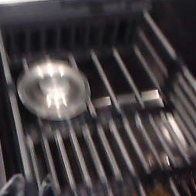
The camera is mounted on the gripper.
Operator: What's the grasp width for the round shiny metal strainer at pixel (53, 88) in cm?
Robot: 9cm
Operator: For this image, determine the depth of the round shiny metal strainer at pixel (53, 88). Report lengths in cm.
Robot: 41cm
